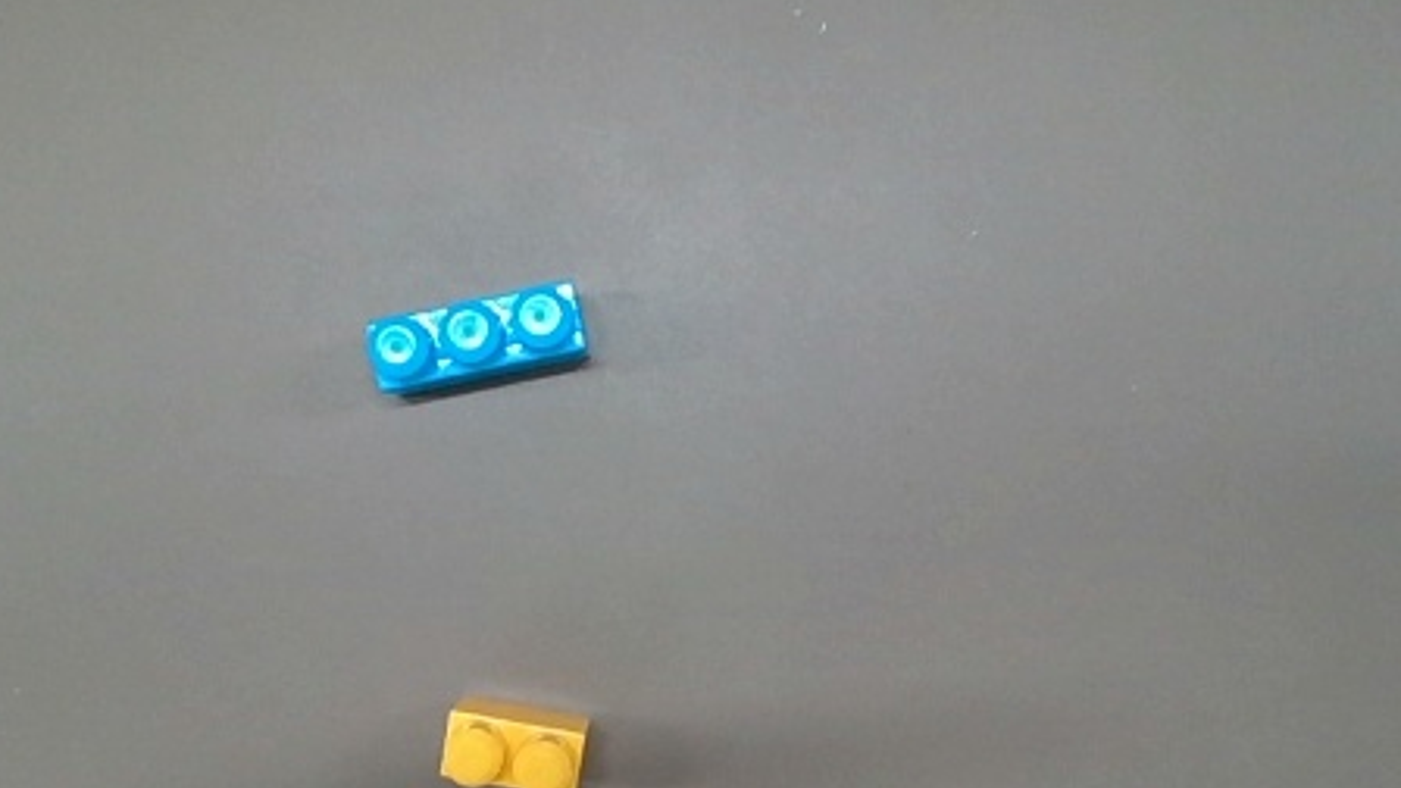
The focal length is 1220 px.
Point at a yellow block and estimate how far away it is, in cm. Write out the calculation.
Pixel: (505, 745)
Edges: (448, 737), (581, 761)
Apparent span = sqrt((581 - 448)^2 + (761 - 737)^2) = 135 px
Actual span: about 6.0 cm
Distance = focal length * actual span / apparent span = 1220 * 6.0 / 135 = 54.2 cm
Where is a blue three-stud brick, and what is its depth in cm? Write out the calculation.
Pixel: (464, 342)
Edges: (374, 360), (582, 319)
Apparent span = sqrt((582 - 374)^2 + (360 - 319)^2) = 212 px
Actual span: about 9.3 cm
Distance = focal length * actual span / apparent span = 1220 * 9.3 / 212 = 53.5 cm
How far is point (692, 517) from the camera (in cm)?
57.8
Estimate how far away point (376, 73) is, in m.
0.569
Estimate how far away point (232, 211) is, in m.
0.575
